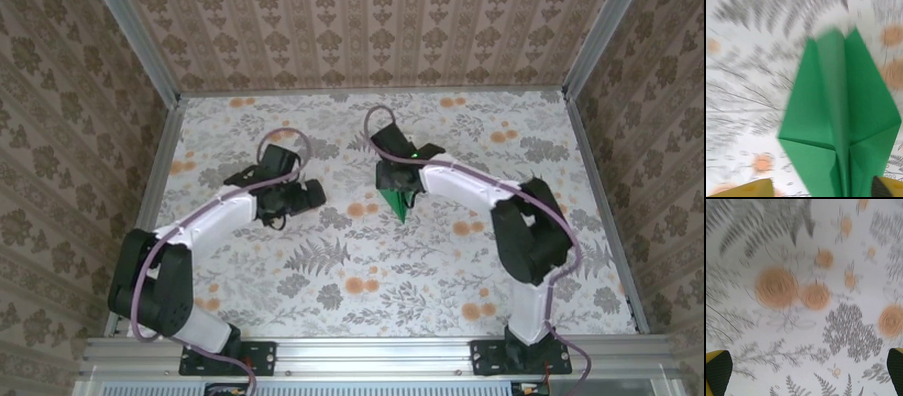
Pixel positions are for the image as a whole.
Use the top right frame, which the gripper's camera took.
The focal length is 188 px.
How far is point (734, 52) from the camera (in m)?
0.19
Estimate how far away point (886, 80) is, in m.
0.18
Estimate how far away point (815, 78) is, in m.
0.17
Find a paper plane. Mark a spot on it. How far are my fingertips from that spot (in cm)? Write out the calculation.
Where the fingertips would meet: at (823, 186), depth ~ 9.3 cm
Paper plane: at (839, 139), depth ~ 14.4 cm
Forward = object depth - fingertip depth = 14.4 - 9.3 = 5.1 cm
Right of the fingertips ~ 1.3 cm
Down from the fingertips ~ -1.7 cm
Total distance = sqrt(forward**2 + right**2 + down**2) = sqrt(5.1**2 + 1.3**2 + (-1.7)**2) = 5.5 cm
